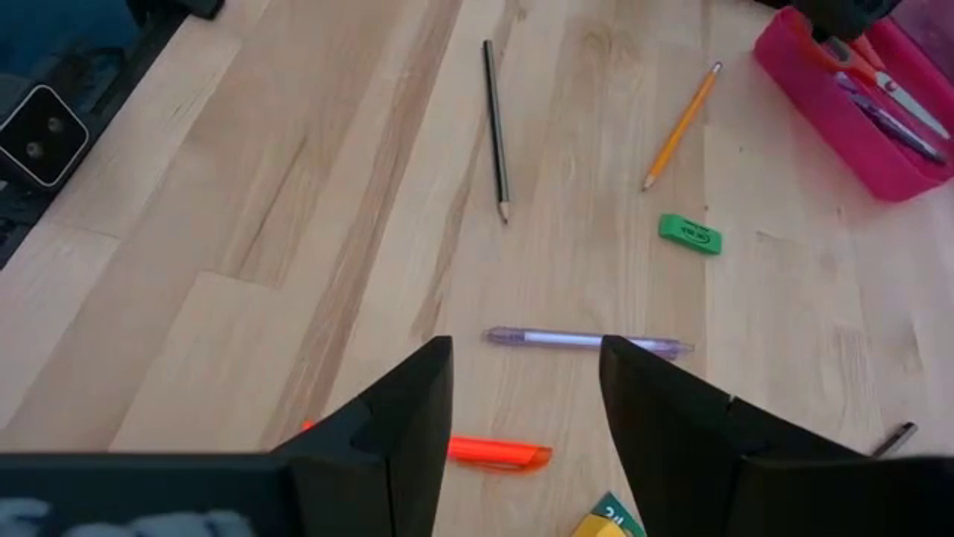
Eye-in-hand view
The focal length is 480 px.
Would 72 centimetres of travel straight ahead put the fingertips short of the dark pencil located at column 488, row 45?
1. Yes
2. No
2

To narrow the gap to the dark pencil located at column 488, row 45, which vertical direction should the gripper move in the picture?
1. up
2. down
1

Is the purple pen located at column 504, row 336 at a distance of more than 30 centimetres from the gripper's fingertips, in a straight line?
1. Yes
2. No
2

